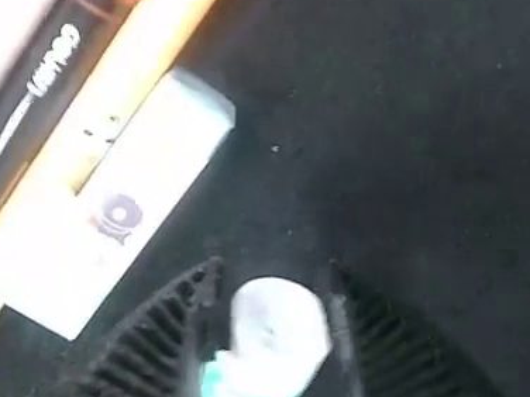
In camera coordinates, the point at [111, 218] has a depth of 5.6 in.
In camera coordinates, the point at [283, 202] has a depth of 5.9 in.
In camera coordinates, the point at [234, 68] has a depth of 5.5 in.
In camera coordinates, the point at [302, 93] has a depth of 5.6 in.
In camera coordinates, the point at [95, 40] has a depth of 5.2 in.
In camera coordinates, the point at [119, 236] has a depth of 5.6 in.
